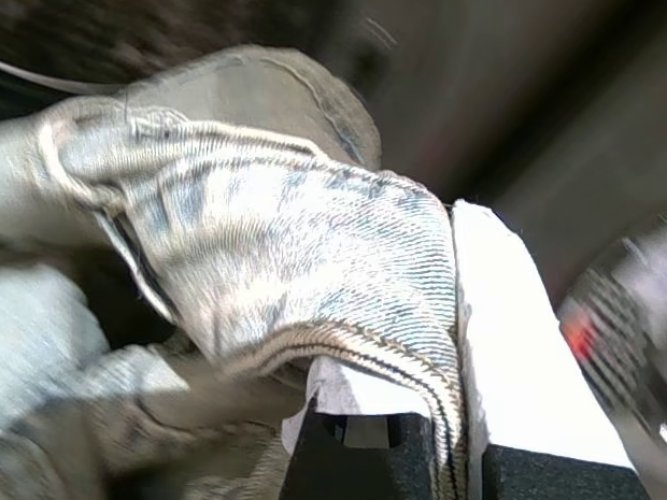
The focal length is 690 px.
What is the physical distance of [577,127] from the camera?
0.460m

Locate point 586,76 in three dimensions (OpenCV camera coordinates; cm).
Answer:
(15.7, -10.8, 43.0)

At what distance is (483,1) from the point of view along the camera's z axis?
16.31 inches

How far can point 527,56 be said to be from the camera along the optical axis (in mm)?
437

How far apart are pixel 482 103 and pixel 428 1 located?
0.084 metres

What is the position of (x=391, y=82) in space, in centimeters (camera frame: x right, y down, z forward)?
(3.9, -11.5, 47.9)

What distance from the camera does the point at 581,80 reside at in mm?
433

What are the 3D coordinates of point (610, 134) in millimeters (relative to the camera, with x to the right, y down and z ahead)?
(182, -76, 454)

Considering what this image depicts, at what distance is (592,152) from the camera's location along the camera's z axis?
46.8 cm

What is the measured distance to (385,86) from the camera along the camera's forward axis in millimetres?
482

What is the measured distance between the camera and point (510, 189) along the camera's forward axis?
0.524 m

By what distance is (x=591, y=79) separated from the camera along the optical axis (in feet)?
1.412

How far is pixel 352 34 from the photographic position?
0.469 metres
